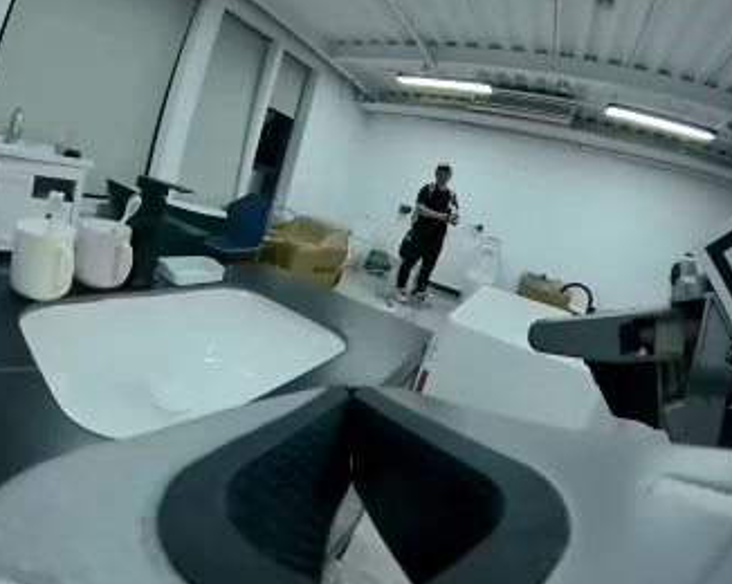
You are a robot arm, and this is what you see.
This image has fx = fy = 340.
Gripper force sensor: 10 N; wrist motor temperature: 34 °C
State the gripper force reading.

10 N

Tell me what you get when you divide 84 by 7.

Dividing 84 by 7 gives 12.

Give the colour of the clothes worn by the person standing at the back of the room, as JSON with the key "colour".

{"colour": "black"}

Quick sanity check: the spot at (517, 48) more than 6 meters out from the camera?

No

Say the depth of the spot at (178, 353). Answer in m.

About 0.39 meters

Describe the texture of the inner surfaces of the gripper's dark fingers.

The inner surfaces look textured, with a fine pattern of small raised bumps or ridges.

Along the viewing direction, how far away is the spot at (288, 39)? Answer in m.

About 3.29 meters

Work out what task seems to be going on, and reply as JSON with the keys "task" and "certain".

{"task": "unclear, perhaps working at a counter with a sink", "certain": false}

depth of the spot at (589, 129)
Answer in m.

About 3.69 meters

